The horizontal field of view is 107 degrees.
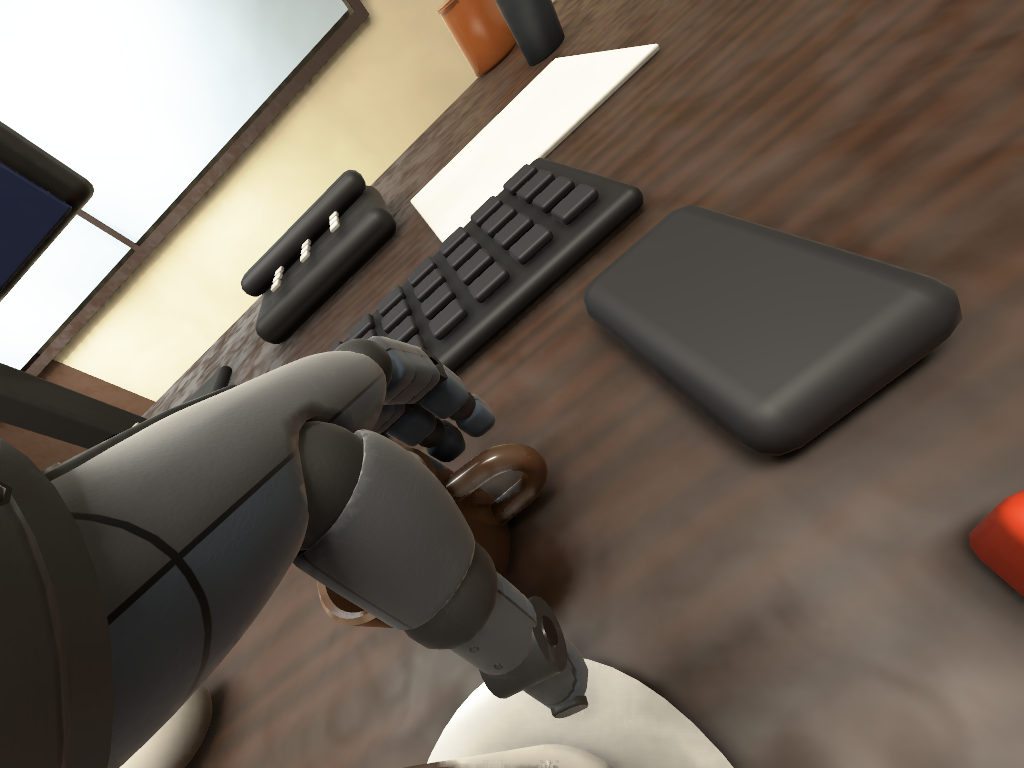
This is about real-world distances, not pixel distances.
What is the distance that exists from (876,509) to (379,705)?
0.699 feet

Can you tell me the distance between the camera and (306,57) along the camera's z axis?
54.37 inches

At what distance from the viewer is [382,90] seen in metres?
1.510

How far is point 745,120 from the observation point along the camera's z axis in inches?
9.68

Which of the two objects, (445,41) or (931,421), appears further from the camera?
(445,41)

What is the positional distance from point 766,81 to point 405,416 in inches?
12.54

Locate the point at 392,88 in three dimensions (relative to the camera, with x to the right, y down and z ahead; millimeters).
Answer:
(-475, -1176, 1518)

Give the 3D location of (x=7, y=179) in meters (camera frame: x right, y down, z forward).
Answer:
(-0.487, -0.197, 0.368)

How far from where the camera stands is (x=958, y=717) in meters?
0.091

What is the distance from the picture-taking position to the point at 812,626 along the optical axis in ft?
0.367

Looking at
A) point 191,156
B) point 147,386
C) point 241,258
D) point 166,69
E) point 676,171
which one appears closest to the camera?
point 676,171

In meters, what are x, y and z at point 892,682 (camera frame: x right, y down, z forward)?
(0.098, 0.077, 0.099)

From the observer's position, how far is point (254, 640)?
250 millimetres

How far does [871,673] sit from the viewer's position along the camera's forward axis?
0.332 feet

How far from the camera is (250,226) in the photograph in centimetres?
160.4

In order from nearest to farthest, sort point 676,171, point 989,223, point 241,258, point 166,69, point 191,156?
point 989,223, point 676,171, point 166,69, point 191,156, point 241,258

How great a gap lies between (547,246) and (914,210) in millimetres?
180

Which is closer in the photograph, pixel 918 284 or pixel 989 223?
pixel 918 284

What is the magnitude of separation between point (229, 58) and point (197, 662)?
1.940m

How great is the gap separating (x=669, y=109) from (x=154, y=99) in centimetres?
182.6

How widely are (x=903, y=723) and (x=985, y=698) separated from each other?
1.8 cm

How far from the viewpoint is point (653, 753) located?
0.368 feet

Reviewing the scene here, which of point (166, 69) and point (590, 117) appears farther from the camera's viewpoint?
point (166, 69)
